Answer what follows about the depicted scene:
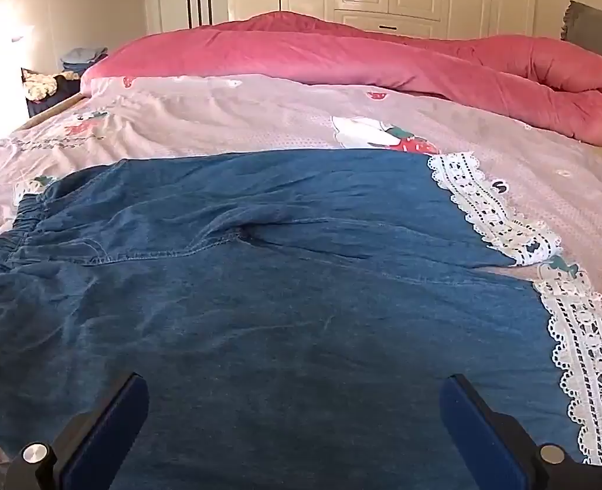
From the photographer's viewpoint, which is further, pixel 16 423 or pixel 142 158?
pixel 142 158

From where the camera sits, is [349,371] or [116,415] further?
[349,371]

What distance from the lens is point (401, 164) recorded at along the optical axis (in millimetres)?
397

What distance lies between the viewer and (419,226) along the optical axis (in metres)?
0.304

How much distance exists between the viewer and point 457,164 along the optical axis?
408 mm

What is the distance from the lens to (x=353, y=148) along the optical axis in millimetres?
440

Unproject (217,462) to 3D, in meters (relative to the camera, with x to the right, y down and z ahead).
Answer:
(-0.038, 0.096, 0.137)

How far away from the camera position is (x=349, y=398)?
162 mm

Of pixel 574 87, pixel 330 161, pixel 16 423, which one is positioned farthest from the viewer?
pixel 574 87

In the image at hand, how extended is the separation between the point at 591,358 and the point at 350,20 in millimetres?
2740

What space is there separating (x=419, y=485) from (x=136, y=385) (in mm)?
126

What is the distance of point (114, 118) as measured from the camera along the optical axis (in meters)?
0.590

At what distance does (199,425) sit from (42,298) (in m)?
0.159

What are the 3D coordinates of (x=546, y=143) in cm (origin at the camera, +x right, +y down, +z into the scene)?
(43.7, -19.2, 51.9)

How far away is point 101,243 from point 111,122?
0.421 m

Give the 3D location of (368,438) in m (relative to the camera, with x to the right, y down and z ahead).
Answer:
(0.032, 0.088, 0.146)

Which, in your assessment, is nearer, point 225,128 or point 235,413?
point 235,413

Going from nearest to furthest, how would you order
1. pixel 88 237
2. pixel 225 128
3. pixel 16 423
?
pixel 16 423 < pixel 88 237 < pixel 225 128

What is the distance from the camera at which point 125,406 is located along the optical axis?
8.3 cm

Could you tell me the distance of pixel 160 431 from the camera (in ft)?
0.476

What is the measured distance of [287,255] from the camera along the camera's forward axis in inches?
9.80

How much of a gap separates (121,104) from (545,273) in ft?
2.637
